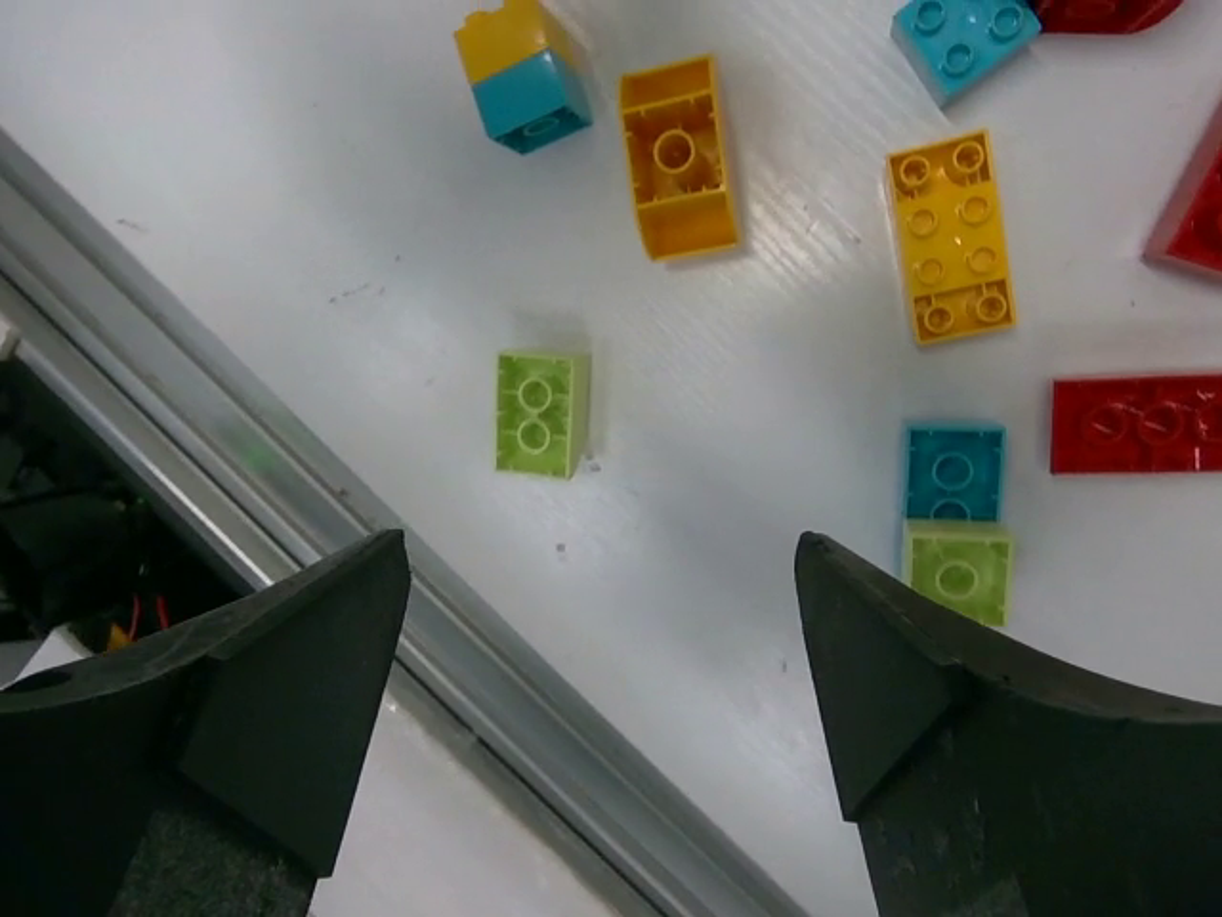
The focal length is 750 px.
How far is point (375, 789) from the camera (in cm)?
36.2
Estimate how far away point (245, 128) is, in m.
0.318
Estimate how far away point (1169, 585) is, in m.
0.264
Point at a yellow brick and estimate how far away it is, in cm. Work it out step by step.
Position in the image: (944, 190)
Opposite edges: (938, 143), (964, 335)
Span in the image = √((964 − 938)² + (335 − 143)²) = 194 px
True span ≈ 6.3 cm
Distance from the camera = focal length × true span ÷ span in the image = 750 × 6.3 ÷ 194 = 24.4 cm
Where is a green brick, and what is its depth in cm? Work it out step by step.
Position in the image: (541, 386)
Opposite edges: (538, 472), (544, 353)
Span in the image = √((544 − 538)² + (472 − 353)²) = 119 px
True span ≈ 4.6 cm
Distance from the camera = focal length × true span ÷ span in the image = 750 × 4.6 ÷ 119 = 29.0 cm
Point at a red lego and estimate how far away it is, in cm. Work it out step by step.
Position in the image: (1138, 425)
Opposite edges: (1136, 377), (1136, 472)
Span in the image = 472 − 377 = 95 px
True span ≈ 3.1 cm
Distance from the camera = focal length × true span ÷ span in the image = 750 × 3.1 ÷ 95 = 24.5 cm
